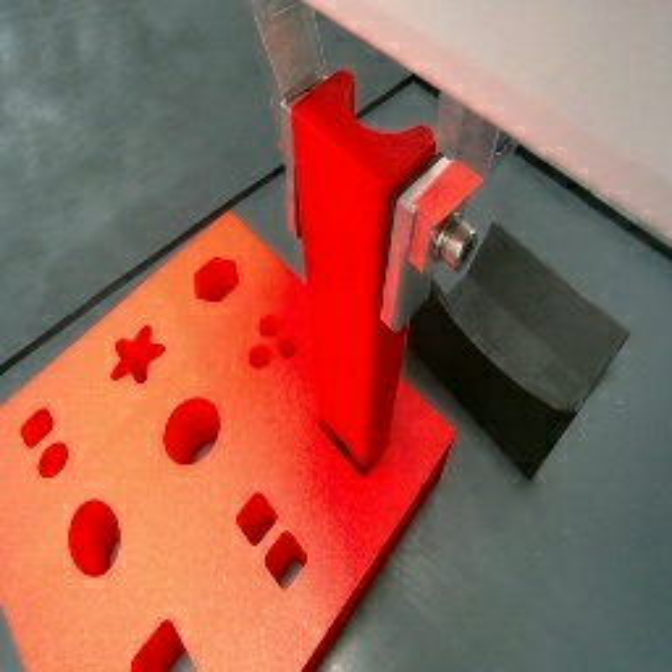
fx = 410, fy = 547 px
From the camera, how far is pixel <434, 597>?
Approx. 258 mm
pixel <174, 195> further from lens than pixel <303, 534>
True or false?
True
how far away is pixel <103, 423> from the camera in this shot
Approx. 266 mm
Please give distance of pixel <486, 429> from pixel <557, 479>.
Approx. 53 mm
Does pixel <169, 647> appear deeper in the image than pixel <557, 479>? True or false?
False
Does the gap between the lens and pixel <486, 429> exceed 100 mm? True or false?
True
